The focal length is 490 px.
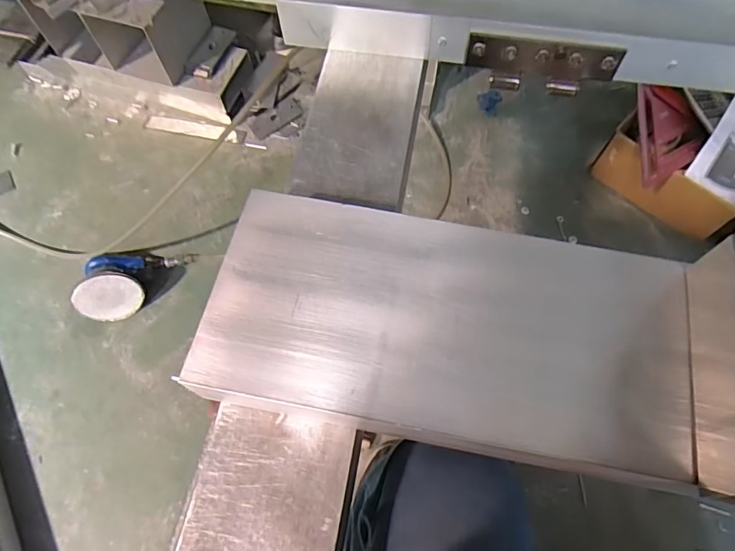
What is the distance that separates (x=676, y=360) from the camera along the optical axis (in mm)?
311

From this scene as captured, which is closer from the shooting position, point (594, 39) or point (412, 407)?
point (412, 407)

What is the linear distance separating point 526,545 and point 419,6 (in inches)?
18.43

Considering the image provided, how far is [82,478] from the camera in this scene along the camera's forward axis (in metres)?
0.84

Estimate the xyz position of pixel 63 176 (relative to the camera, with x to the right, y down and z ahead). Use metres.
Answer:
(-0.673, -0.219, 1.125)

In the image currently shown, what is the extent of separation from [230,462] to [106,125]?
110.4cm

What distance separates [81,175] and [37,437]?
570 mm

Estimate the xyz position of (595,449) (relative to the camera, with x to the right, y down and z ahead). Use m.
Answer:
(0.141, 0.107, 0.295)

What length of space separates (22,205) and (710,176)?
1.45 metres

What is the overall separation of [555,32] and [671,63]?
119mm

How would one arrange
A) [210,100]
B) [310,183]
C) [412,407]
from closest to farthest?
1. [412,407]
2. [310,183]
3. [210,100]

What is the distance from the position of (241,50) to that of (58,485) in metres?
0.94

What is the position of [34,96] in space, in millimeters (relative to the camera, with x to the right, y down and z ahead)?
(-808, -435, 1238)

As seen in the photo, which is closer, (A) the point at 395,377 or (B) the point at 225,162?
(A) the point at 395,377

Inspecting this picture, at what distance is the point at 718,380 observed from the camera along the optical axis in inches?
11.61

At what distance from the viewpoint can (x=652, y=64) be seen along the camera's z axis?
46.3 centimetres

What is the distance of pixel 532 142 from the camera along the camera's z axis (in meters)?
1.13

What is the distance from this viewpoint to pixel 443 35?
0.47 m

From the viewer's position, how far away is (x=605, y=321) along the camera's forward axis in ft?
1.07

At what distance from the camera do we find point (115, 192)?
1.10 metres

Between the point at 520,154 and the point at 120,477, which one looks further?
the point at 520,154

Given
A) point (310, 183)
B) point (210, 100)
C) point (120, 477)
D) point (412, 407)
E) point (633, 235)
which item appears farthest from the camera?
point (210, 100)

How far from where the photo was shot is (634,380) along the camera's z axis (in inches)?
12.19
